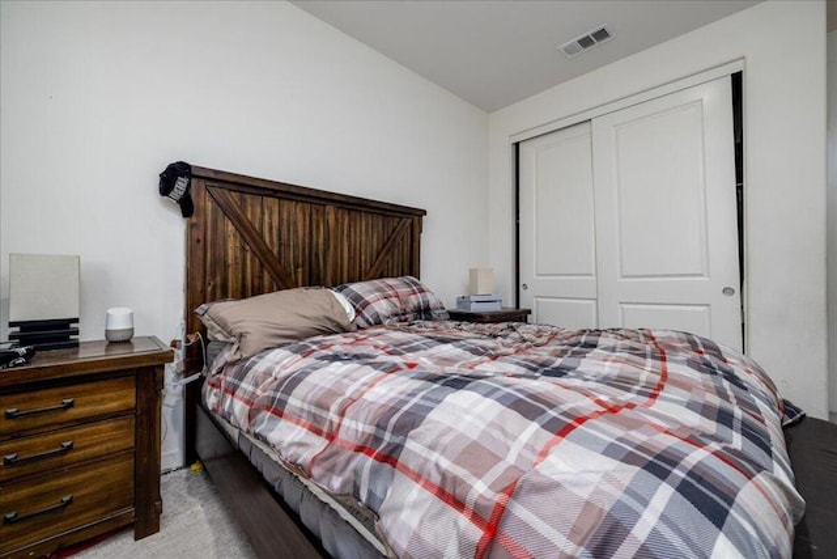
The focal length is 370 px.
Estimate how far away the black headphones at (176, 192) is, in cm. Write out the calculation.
Edges: (181, 160), (183, 217)
Real size ≈ 26.9 cm
Size in pixels = √((183 − 181)² + (217 − 160)²) = 57 px
Distance = focal length × real size ÷ size in pixels = 370 × 26.9 ÷ 57 = 174.6 cm
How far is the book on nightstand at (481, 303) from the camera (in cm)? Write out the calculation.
Edges: (456, 304), (502, 302)
Real size ≈ 38.8 cm
Size in pixels = √((502 − 456)² + (304 − 302)²) = 46 px
Distance = focal length × real size ÷ size in pixels = 370 × 38.8 ÷ 46 = 312.1 cm
